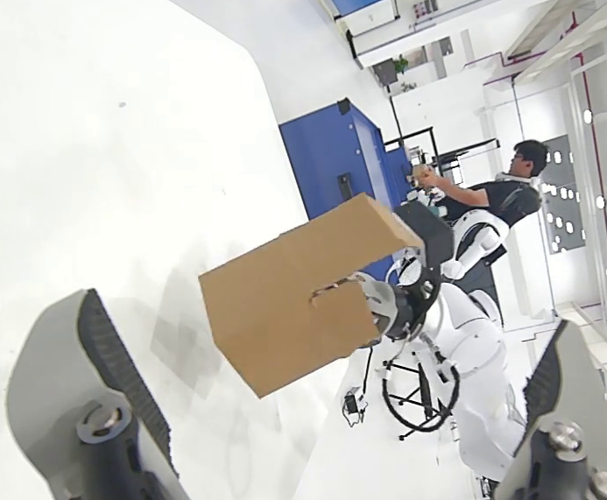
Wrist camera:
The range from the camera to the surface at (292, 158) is 0.87m.
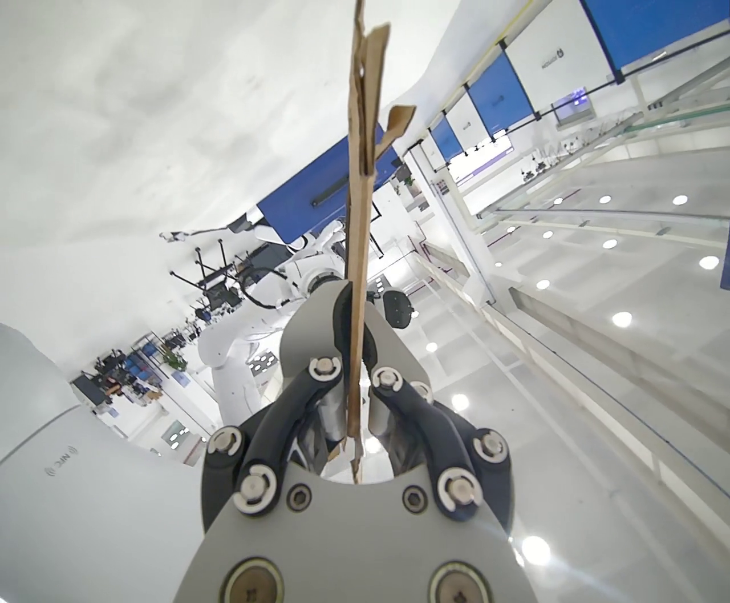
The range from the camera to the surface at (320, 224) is 0.78m.
